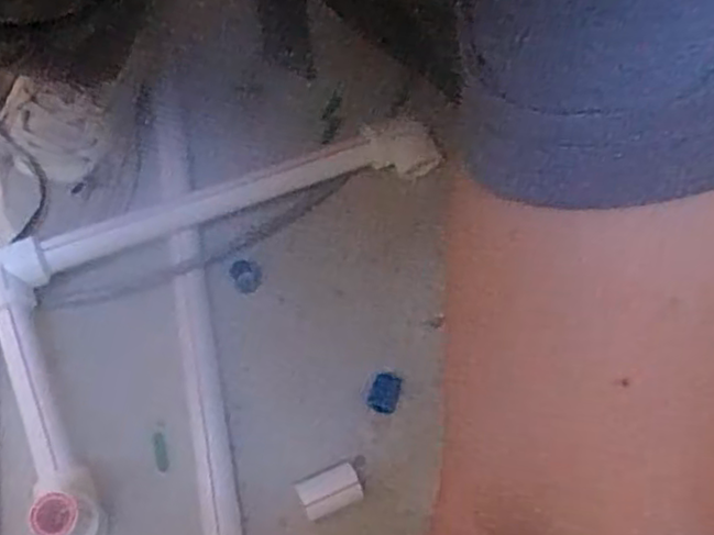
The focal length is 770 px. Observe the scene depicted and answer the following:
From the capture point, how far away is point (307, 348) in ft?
1.89

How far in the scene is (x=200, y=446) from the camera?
0.53 meters

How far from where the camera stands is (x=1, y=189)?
0.59 meters

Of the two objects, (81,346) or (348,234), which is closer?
(81,346)

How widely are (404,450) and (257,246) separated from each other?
18.7cm

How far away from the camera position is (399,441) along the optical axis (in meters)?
0.54

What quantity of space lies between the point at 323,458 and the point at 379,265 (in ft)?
0.51

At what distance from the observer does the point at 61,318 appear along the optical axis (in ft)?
1.81

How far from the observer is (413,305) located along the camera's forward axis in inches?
23.35

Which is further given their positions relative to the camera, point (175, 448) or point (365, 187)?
point (365, 187)

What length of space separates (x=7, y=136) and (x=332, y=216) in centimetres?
26.9

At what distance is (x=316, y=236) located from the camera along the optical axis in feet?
1.99

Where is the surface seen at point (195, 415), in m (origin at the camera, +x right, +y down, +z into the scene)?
(-0.114, 0.104, 0.541)

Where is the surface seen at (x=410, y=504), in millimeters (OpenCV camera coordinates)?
(34, 156, 521)

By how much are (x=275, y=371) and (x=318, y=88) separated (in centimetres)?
25.7

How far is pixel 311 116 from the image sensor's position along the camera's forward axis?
66.8 centimetres

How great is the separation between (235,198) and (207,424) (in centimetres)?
17.6

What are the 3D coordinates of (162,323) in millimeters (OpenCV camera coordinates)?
(-145, 42, 568)

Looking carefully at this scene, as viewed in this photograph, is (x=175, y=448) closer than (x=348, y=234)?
Yes

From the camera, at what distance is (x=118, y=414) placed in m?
0.54

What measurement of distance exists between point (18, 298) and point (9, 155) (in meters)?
0.14
